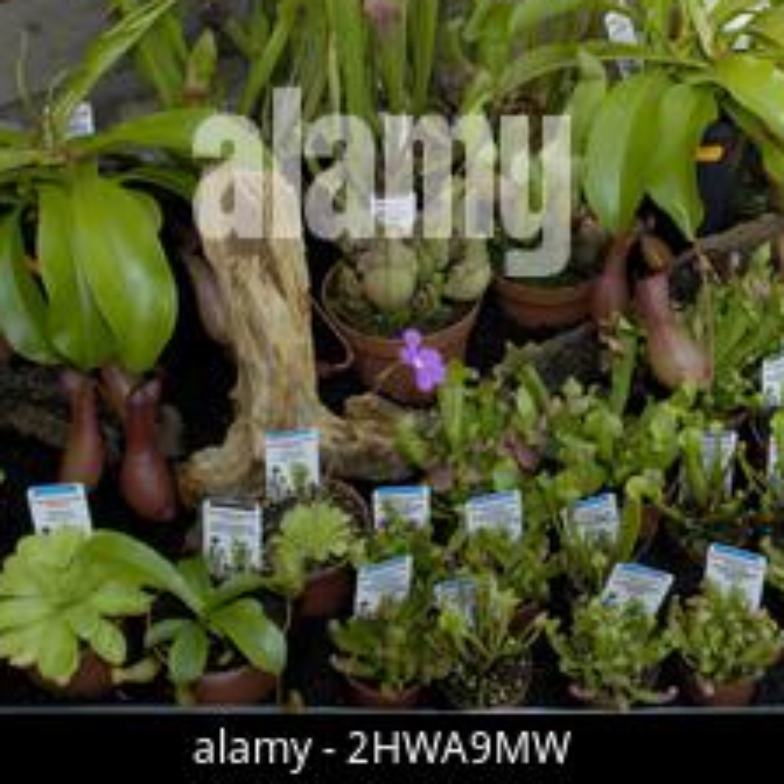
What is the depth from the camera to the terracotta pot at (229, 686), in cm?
111.0
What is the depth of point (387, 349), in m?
1.359
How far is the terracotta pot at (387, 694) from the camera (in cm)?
111.7
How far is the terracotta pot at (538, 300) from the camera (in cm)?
145.8
